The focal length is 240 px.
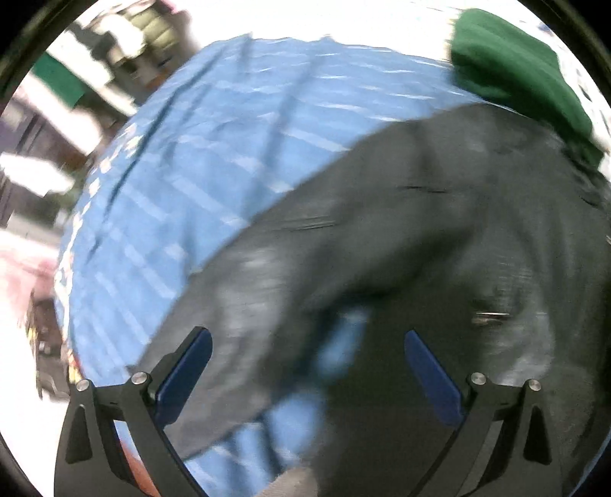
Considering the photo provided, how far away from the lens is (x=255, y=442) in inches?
5.97

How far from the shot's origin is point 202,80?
1.053 feet

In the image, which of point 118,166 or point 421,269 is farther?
point 118,166

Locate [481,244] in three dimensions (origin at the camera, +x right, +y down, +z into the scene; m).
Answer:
(0.146, -0.013, 0.159)

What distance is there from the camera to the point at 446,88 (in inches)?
8.57

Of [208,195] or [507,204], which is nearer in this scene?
[507,204]

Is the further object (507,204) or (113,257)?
(113,257)

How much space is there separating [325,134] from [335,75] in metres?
0.129

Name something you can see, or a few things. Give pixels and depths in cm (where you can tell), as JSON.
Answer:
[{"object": "small metal glint", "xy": [491, 314]}, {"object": "black jacket", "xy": [420, 249]}, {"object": "green garment", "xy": [516, 69]}, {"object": "blue striped sheet", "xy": [199, 161], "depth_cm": 25.2}]

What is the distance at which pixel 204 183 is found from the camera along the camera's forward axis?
23.9 cm

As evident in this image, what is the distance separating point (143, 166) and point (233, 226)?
0.788ft

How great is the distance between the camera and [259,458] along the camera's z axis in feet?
0.479

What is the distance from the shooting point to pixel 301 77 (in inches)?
10.38

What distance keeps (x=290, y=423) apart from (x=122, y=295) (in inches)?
9.80

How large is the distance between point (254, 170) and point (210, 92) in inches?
9.33

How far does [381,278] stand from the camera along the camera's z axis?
168mm

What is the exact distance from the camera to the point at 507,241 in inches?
6.01

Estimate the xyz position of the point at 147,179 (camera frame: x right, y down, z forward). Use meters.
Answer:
(-0.241, -0.119, 0.272)
